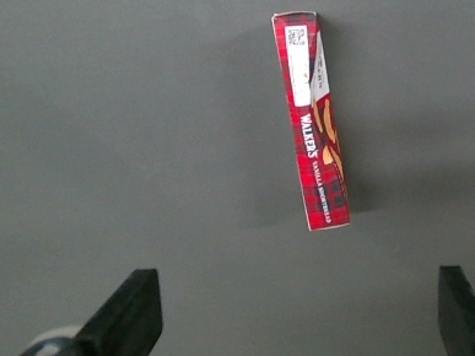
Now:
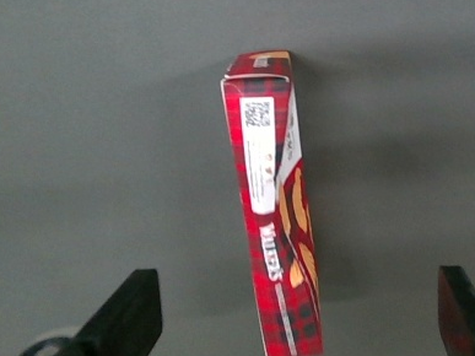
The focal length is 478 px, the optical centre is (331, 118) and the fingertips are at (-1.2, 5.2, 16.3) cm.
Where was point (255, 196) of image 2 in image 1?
[297, 93]
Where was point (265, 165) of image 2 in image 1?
[303, 71]
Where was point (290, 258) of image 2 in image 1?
[323, 142]
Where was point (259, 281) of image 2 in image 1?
[301, 161]
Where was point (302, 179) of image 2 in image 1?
[330, 109]
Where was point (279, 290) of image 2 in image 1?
[315, 166]
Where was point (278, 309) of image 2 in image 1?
[315, 183]
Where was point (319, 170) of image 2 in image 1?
[343, 103]
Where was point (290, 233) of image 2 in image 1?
[322, 131]
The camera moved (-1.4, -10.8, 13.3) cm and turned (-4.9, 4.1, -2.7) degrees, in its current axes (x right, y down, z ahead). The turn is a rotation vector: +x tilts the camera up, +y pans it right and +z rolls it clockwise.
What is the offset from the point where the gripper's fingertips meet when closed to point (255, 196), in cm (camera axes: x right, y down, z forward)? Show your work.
Same point in image 1: (297, 93)
Lens distortion: small
Without the rotation = (297, 93) rotated by (4.9, -4.1, 2.7) degrees = (264, 49)
Parallax in y = 49 - 196 = -147 px
Pixels from centre = 49 - 118 = -69 px
Depth = (focal length * move down - pixels from centre * move ahead) / parallax = (478 * (-10.8) - (-69) * 13.3) / (-147) = (-5162.4 - (-917.7)) / (-147) = -4244.7 / (-147) = 28.9 cm
Right of the camera = (x - centre x) * depth / focal length = (255 - 331) * 28.9 / 478 = -4.6 cm
Down from the camera = (y - centre y) * depth / focal length = (196 - 118) * 28.9 / 478 = 4.7 cm
Offset = (right, down, depth) - fingertips = (-4.6, 4.7, 28.9) - (-1.2, 5.2, 16.3) = (-3.4, -0.5, 12.6) cm
Would the fingertips close on that exact spot? no
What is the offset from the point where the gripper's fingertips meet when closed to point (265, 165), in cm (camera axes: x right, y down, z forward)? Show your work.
Same point in image 1: (303, 71)
Lens distortion: small
Without the rotation = (303, 71) rotated by (4.9, -4.1, 2.7) degrees = (271, 27)
Parallax in y = 27 - 165 = -138 px
Pixels from centre = 27 - 118 = -91 px
Depth = (focal length * move down - pixels from centre * move ahead) / parallax = (478 * (-10.8) - (-91) * 13.3) / (-138) = (-5162.4 - (-1210.3)) / (-138) = -3952.1 / (-138) = 28.6 cm
Right of the camera = (x - centre x) * depth / focal length = (265 - 331) * 28.6 / 478 = -3.9 cm
Down from the camera = (y - centre y) * depth / focal length = (165 - 118) * 28.6 / 478 = 2.8 cm
Offset = (right, down, depth) - fingertips = (-3.9, 2.8, 28.6) - (-1.2, 5.2, 16.3) = (-2.7, -2.4, 12.3) cm
Would the fingertips close on that exact spot? no
